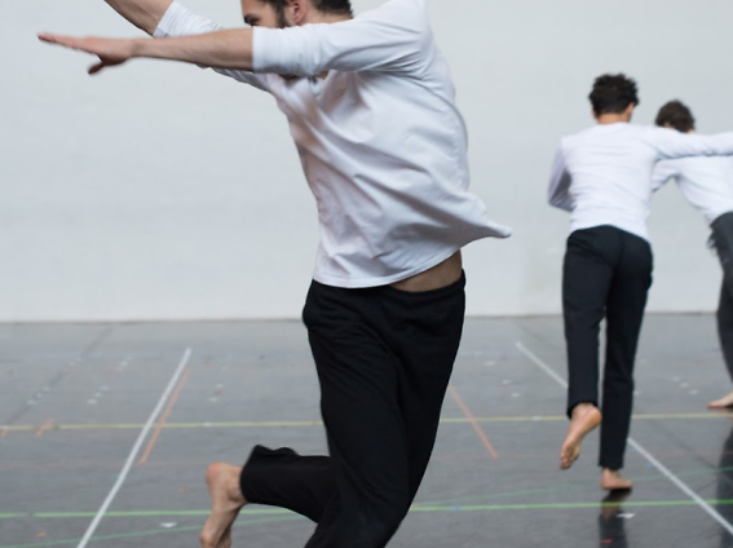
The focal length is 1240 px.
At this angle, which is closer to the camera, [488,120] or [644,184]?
[644,184]

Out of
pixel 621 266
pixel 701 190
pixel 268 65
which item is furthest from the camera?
pixel 701 190

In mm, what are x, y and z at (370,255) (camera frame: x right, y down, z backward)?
(8, -40, -2630)

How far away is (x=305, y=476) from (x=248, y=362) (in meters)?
5.45

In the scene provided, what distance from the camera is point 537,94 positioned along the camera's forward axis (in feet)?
35.3

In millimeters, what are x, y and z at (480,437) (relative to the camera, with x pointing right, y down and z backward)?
(524, 753, -5680)

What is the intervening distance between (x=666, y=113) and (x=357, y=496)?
13.1 ft

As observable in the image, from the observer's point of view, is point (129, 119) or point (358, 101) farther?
point (129, 119)

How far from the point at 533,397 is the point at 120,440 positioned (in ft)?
7.38

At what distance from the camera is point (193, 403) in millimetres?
6704

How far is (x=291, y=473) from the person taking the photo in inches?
113

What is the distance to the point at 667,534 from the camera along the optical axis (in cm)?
405

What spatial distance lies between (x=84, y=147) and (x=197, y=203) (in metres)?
1.06

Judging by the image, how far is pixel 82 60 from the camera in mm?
10691

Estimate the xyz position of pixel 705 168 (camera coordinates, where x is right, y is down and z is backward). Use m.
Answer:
(1.75, -0.55, -6.35)

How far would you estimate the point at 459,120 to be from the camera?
8.66ft

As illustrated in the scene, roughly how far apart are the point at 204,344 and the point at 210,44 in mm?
7037

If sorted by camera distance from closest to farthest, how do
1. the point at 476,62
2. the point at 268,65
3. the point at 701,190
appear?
the point at 268,65, the point at 701,190, the point at 476,62

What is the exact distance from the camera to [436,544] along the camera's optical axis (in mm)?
3995

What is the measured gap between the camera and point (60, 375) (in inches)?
307

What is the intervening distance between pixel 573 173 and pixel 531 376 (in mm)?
2861

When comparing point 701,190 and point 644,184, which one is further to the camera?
point 701,190

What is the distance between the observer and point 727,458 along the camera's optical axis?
5.14 metres
